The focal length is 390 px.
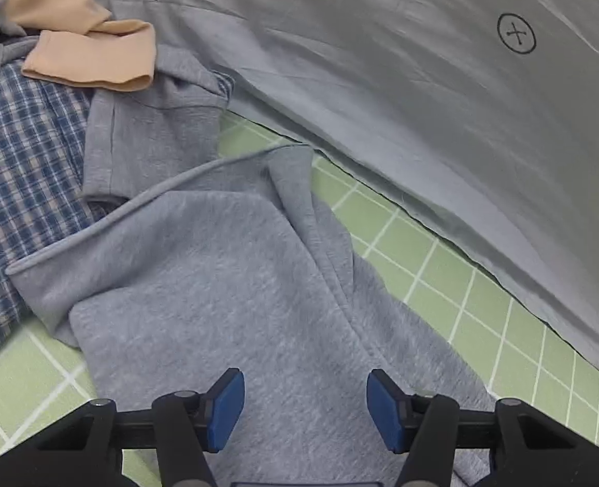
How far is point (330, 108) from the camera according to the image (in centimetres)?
29.8

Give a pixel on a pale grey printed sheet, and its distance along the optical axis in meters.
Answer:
(461, 63), 0.220 meters

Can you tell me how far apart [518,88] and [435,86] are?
0.198ft

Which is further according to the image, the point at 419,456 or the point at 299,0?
the point at 299,0

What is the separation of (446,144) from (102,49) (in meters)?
0.25

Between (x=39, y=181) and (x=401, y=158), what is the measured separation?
24.4 cm

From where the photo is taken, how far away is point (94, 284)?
16.5 cm

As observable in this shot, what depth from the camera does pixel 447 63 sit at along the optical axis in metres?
0.23

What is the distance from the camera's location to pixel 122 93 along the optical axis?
201 millimetres

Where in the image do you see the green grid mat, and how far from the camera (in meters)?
(452, 282), 0.253 meters

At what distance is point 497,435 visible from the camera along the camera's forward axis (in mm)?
75

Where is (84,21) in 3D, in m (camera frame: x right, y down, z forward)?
(-0.162, -0.175, 0.225)

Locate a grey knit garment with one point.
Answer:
[223,282]

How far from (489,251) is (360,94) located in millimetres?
155

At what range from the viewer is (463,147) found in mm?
256

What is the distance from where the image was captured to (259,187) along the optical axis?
24.7cm

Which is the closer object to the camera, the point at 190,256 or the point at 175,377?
the point at 175,377

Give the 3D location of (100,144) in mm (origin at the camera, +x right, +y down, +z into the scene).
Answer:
(-107, -56, 185)

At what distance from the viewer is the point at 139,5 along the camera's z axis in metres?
0.34

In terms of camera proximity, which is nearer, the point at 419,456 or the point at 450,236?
the point at 419,456
